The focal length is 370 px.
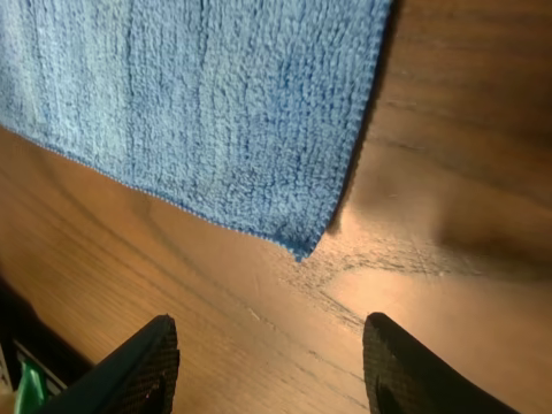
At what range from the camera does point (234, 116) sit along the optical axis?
0.437ft

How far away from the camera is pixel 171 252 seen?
0.180 meters

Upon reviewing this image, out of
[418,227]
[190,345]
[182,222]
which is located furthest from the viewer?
[190,345]

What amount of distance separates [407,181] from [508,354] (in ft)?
0.190

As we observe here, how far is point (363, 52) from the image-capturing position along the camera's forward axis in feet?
0.340

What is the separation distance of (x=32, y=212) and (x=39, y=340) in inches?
4.83

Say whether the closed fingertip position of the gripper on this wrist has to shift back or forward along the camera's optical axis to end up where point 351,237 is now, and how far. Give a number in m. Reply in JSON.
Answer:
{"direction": "forward", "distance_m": 0.029}

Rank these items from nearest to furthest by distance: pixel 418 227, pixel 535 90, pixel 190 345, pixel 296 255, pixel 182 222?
pixel 535 90 < pixel 418 227 < pixel 296 255 < pixel 182 222 < pixel 190 345

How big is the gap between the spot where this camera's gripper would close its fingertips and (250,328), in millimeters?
74

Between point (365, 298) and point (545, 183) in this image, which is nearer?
point (545, 183)

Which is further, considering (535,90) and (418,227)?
(418,227)

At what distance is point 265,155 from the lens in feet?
0.434

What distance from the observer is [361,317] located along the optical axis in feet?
0.433

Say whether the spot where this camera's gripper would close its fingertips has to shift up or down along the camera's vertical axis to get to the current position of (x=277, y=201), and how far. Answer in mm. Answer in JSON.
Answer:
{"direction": "up", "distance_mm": 36}

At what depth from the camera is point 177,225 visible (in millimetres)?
171

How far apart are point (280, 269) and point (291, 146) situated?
0.049 metres

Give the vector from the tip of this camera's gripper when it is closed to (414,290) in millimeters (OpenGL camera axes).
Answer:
(46, 8, -23)

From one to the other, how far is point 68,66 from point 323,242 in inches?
5.88

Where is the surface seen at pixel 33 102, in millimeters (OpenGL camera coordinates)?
(-134, 58, -202)

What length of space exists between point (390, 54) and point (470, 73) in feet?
0.068

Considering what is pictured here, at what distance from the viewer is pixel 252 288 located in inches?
6.17

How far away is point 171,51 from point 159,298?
124mm

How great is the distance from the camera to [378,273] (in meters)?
0.123

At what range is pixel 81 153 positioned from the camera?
19.1 centimetres

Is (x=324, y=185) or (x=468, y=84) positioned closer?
(x=468, y=84)

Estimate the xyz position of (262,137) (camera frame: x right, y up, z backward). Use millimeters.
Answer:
(-5, 24, -131)

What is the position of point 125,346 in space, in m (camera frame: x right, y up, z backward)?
(-0.030, -0.028, -0.074)
